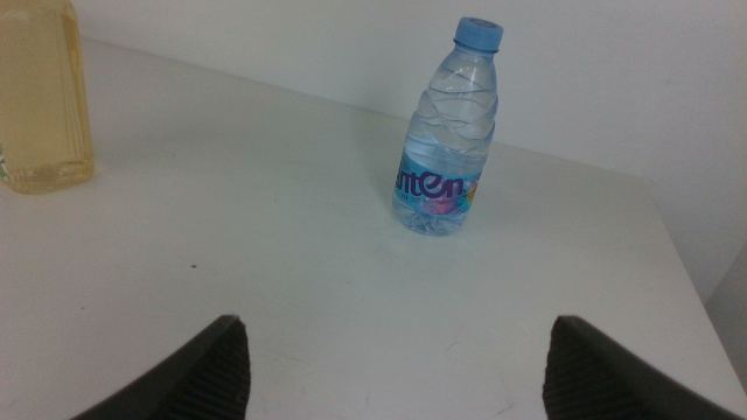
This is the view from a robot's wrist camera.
Question: Left of the end effector or right of it, where's the blue cap at x=479, y=36?
Answer: right

Question: Sideways, where's the bottle at x=452, y=123 compared to the fingertips? A rough figure will do.
Answer: right 48 mm

Question: Up or down, and how much, to bring the fingers in line with the blue cap at x=479, y=36 in the wrist camera picture? A rough figure will do.
Answer: up 57 mm

Question: How far in front of the tool tip does the bottle at x=452, y=123 sit along the gripper's axis, ignoring sideways offset? A rough figure will do.
Answer: 274 mm

Question: How far forward must the end effector still travel before its fingertips draw level with the blue cap at x=479, y=36? A rough figure will do.
Answer: 271 mm

